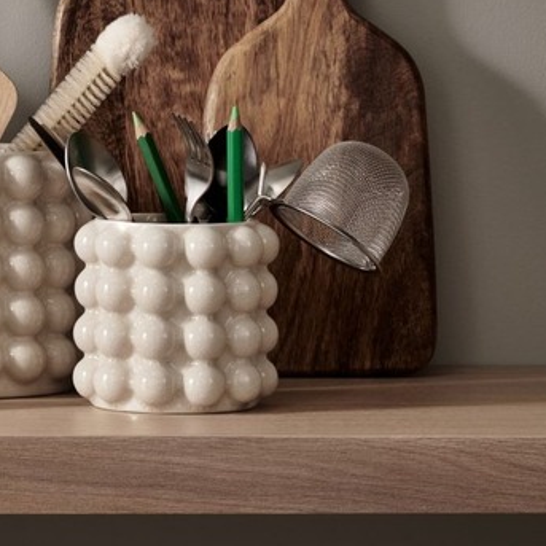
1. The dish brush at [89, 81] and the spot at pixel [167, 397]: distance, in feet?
0.8 ft
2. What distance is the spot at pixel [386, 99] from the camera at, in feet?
6.5 ft
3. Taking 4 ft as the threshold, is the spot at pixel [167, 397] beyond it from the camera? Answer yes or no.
Yes
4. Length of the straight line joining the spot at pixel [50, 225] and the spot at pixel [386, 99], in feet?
0.9 ft
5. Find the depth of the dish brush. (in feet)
6.2 ft
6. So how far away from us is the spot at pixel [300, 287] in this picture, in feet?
6.5 ft
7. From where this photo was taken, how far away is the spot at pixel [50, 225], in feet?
6.2 ft
